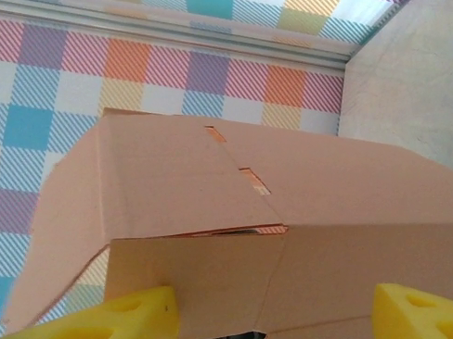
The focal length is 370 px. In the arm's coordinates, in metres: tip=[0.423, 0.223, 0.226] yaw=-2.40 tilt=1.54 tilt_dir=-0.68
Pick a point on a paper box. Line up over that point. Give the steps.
Paper box: pixel (349, 216)
Going straight down, the gripper lands at: (273, 303)
Gap right in the picture ≈ 0.006 m
Gap up in the picture ≈ 0.031 m
Picture right, in the arm's axes = (cos(yaw), sin(yaw)) = (cos(-2.40), sin(-2.40)) = (-0.737, -0.675)
Picture up, in the arm's axes = (-sin(yaw), cos(yaw)) = (0.675, -0.737)
Move = gap right · picture right + gap up · picture up = 0.006 · (-0.737, -0.675) + 0.031 · (0.675, -0.737) = (0.017, -0.027) m
New position = tip + move = (0.423, 0.223) + (0.017, -0.027) = (0.440, 0.196) m
Distance to move = √(0.017² + (-0.027)²) = 0.032 m
Lined up already (within 0.02 m)? 0.032 ≥ 0.02, so no
